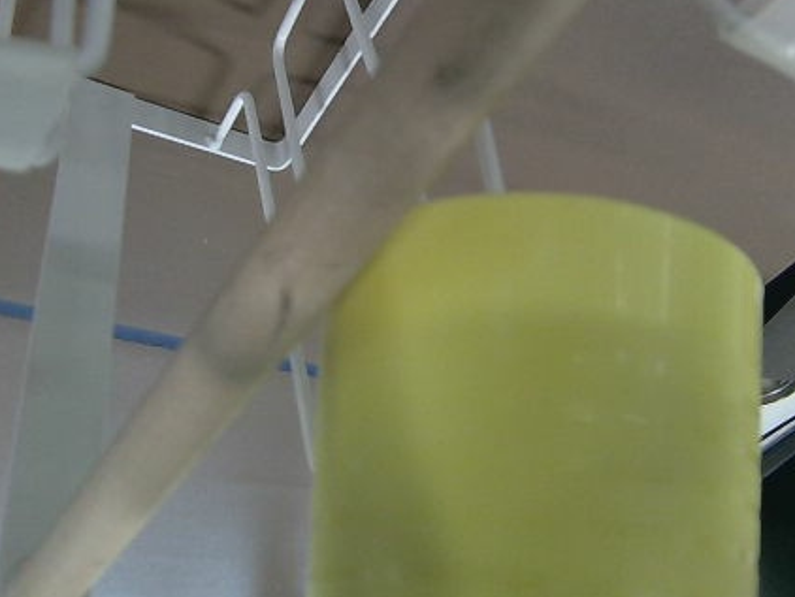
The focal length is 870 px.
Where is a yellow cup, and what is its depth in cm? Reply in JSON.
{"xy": [539, 451], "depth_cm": 10.2}
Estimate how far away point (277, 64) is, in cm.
29.0
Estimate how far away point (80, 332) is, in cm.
22.6
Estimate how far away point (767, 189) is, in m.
0.393
